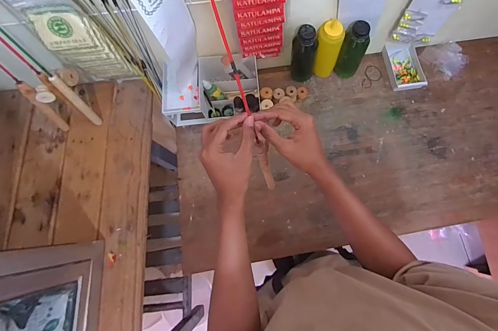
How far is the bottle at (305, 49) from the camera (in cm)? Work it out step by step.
Endpoints: (306, 23), (301, 82)
Actual size ≈ 15.1 cm
Size in pixels = √((306 − 301)² + (82 − 23)²) = 59 px
Focal length ≈ 290 px
Depth = focal length × actual size / size in pixels = 290 × 15.1 / 59 = 74.2 cm
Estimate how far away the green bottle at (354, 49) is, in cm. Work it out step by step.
Endpoints: (363, 20), (344, 78)
Actual size ≈ 15.8 cm
Size in pixels = √((363 − 344)² + (78 − 20)²) = 61 px
Depth = focal length × actual size / size in pixels = 290 × 15.8 / 61 = 75.1 cm
